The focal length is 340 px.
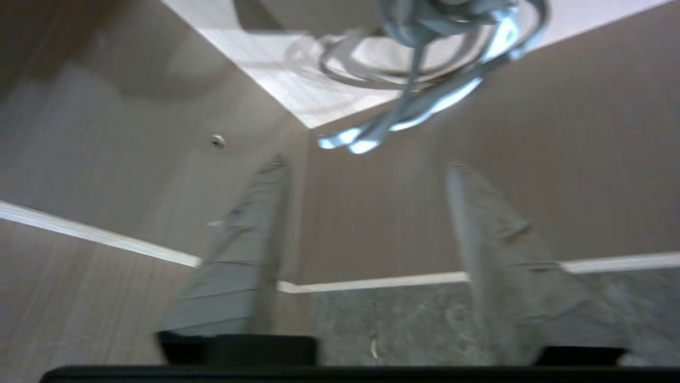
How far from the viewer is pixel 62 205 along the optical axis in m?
0.128

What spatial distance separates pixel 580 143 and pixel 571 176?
0.017m

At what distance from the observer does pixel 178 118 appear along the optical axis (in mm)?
172

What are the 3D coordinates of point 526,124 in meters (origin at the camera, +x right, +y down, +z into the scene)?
(0.094, -0.035, 0.172)

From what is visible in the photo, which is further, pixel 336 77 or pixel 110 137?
pixel 336 77

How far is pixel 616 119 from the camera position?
5.94 inches

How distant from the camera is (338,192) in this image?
0.728 feet

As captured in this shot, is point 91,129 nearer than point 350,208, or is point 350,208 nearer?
point 91,129

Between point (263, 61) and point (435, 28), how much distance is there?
103 mm

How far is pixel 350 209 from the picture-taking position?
8.39 inches

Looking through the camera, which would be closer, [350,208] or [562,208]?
[562,208]

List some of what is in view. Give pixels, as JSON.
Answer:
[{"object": "cord", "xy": [424, 64]}]

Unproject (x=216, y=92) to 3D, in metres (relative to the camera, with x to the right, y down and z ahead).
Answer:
(-0.070, -0.057, 0.193)

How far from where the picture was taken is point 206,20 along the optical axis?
0.594 ft

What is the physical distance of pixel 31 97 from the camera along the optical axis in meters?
0.126

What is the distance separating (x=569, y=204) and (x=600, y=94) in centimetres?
5.5

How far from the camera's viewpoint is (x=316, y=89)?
223 millimetres

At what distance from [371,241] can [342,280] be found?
2.8 centimetres
